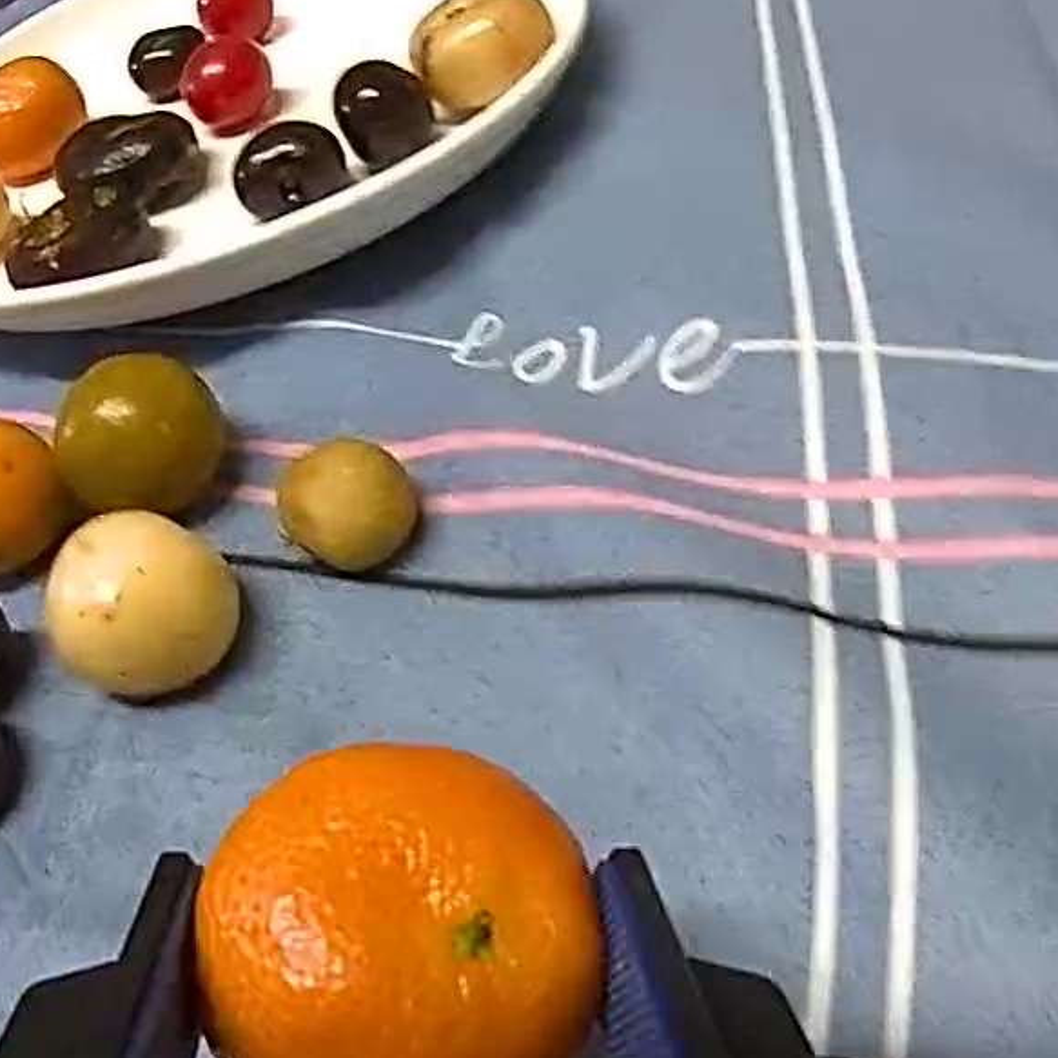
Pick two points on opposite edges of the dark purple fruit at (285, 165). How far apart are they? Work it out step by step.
Actual span ~ 3.2 cm
Opposite edges: (235, 187), (341, 143)
Span in the image = sqrt((341 - 235)**2 + (187 - 143)**2) = 115 px
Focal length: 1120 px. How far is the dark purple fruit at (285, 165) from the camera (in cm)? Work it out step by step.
Distance = focal length * actual span / span in the image = 1120 * 3.2 / 115 = 31.2 cm
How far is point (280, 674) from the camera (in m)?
0.22
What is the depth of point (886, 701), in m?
0.18
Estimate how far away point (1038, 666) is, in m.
0.17
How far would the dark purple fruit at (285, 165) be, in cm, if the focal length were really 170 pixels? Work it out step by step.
Distance = focal length * actual span / span in the image = 170 * 3.2 / 115 = 4.7 cm
